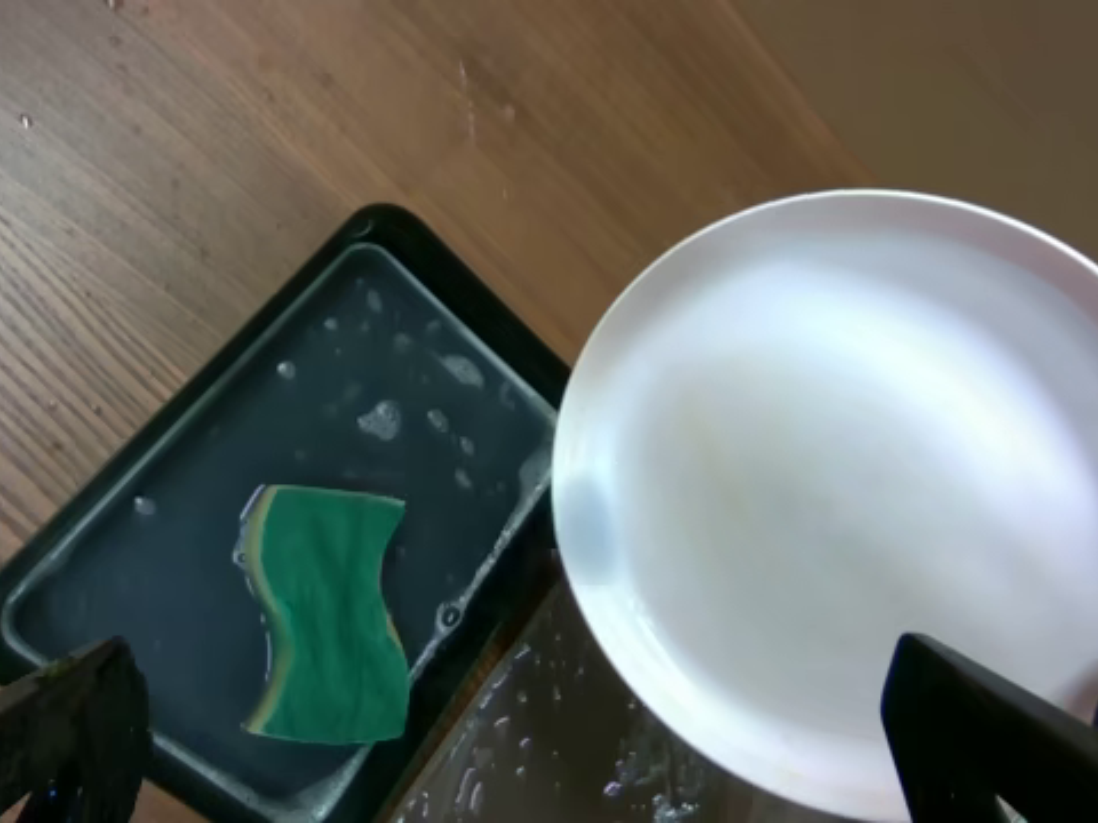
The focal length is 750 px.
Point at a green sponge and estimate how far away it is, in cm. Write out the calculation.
Location: (328, 613)
Edge pixels: (318, 488), (328, 744)
Size in pixels = √((328 − 318)² + (744 − 488)²) = 256 px
Physical size ≈ 11.9 cm
Depth = focal length × physical size ÷ size in pixels = 750 × 11.9 ÷ 256 = 34.9 cm
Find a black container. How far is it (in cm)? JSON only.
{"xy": [126, 549], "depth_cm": 33.0}
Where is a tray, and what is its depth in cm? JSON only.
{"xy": [550, 732], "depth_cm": 41.1}
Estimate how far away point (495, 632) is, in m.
0.401
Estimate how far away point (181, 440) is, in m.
0.347
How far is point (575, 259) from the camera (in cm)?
47.4
